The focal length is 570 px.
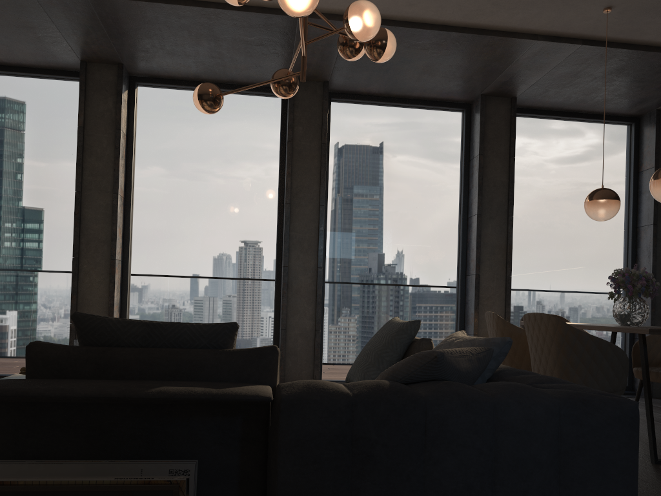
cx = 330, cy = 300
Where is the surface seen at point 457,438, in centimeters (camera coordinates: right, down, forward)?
(37, 40, 164)

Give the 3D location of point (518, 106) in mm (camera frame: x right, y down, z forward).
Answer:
(1972, -2040, 5995)

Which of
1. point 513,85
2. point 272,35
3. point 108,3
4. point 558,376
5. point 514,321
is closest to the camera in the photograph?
point 558,376

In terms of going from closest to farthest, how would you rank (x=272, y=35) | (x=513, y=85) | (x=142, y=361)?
(x=142, y=361)
(x=272, y=35)
(x=513, y=85)

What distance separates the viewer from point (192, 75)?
5.47 m

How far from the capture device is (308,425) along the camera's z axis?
62.6 inches

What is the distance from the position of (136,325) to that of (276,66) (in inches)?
159

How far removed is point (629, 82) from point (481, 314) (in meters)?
2.54

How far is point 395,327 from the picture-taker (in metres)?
3.07

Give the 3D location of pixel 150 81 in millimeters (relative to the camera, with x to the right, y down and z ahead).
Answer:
(-1752, -2128, 5536)

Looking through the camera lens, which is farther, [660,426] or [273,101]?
[273,101]

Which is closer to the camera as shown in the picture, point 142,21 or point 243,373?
point 243,373

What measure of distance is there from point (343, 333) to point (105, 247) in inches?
95.2

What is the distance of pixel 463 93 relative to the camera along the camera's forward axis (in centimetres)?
569

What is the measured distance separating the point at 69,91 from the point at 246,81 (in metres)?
1.69

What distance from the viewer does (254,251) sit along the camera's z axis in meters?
5.69

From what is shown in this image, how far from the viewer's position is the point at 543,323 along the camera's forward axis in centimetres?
323

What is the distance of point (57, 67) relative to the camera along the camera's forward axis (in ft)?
17.7

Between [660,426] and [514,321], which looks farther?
[514,321]

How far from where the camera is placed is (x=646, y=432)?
4.12 m

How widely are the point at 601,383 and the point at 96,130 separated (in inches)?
184

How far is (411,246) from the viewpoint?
590cm

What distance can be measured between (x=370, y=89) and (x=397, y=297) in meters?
2.10
